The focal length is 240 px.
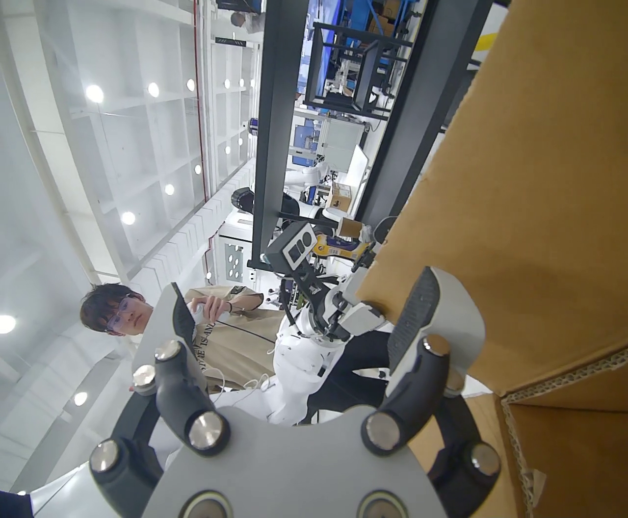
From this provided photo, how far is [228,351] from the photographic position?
787mm

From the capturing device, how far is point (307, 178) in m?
1.36

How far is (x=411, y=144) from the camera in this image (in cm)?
51.6

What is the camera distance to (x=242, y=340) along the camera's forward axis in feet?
2.69

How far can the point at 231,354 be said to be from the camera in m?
0.78

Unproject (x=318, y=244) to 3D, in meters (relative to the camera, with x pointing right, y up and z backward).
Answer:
(0.027, 0.033, -0.666)

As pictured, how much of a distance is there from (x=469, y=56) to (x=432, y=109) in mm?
97

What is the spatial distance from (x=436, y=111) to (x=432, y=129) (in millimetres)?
33

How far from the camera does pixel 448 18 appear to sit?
0.42 metres

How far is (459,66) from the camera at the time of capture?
1.263ft

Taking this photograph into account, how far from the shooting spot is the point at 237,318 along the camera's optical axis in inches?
34.52

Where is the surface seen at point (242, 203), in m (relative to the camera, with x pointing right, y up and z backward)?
(-0.446, 0.353, -1.573)

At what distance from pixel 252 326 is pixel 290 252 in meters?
0.67

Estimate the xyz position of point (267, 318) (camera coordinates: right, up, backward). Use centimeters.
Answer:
(-16.0, -23.8, -92.1)

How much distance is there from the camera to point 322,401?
83.5 cm
